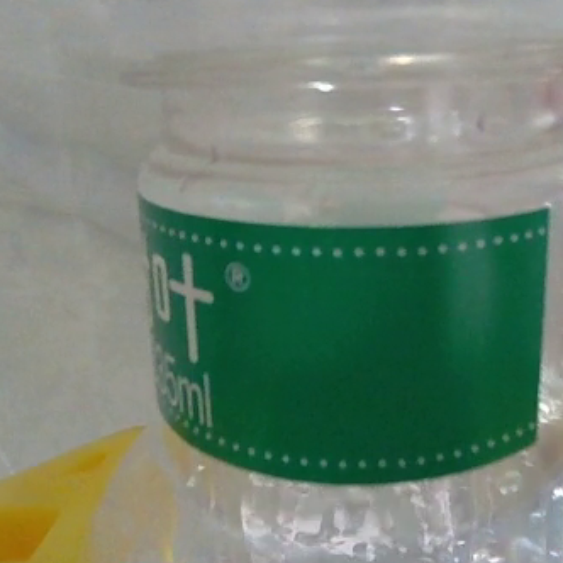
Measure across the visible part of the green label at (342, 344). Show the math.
Physical size ≈ 2.8 cm
Edges: (340, 481), (345, 227)
Size in the image = √((345 − 340)² + (481 − 227)²) = 254 px
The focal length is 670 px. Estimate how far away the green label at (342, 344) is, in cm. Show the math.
Depth = focal length × physical size ÷ size in the image = 670 × 2.8 ÷ 254 = 7.4 cm
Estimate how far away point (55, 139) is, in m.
0.139
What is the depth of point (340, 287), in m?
0.069
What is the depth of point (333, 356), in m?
0.070
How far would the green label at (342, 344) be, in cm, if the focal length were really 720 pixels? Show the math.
Depth = focal length × physical size ÷ size in the image = 720 × 2.8 ÷ 254 = 7.9 cm
